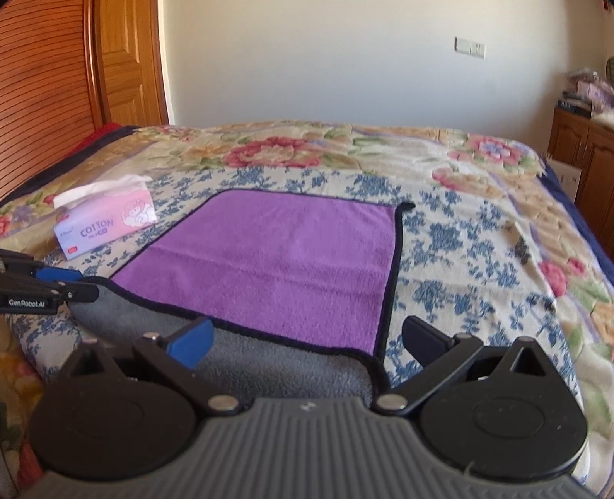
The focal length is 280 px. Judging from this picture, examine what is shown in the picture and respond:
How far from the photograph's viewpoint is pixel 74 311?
0.657 ft

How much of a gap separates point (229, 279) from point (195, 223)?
0.13 m

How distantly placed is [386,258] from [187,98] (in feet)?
6.36

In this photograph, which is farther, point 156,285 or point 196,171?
point 196,171

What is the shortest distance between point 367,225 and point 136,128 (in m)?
0.99

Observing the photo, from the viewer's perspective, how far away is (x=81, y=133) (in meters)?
0.71

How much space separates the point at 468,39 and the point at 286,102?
1114 millimetres

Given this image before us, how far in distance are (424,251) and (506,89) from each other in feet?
4.97

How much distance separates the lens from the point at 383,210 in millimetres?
371

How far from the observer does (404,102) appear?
134.4 centimetres

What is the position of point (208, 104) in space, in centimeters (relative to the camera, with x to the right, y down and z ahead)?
(-65.4, -95.7, 164.5)

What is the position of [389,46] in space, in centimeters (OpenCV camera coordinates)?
(42.8, -106.4, 118.3)

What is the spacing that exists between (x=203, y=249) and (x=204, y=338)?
21.1 centimetres

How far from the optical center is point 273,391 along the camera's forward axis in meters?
0.15

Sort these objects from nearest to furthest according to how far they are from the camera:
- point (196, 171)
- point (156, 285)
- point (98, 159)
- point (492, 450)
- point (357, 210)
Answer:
point (492, 450) → point (156, 285) → point (357, 210) → point (196, 171) → point (98, 159)

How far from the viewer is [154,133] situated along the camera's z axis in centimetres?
84.5

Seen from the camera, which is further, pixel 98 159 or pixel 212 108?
pixel 212 108

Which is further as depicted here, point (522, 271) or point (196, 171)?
point (196, 171)

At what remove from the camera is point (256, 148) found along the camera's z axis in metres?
0.72

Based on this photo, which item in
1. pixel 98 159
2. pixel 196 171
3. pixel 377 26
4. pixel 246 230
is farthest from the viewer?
pixel 377 26

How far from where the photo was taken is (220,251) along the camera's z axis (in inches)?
11.87

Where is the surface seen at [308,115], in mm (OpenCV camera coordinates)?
(9, -781, 1542)

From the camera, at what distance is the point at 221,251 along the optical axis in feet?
0.99
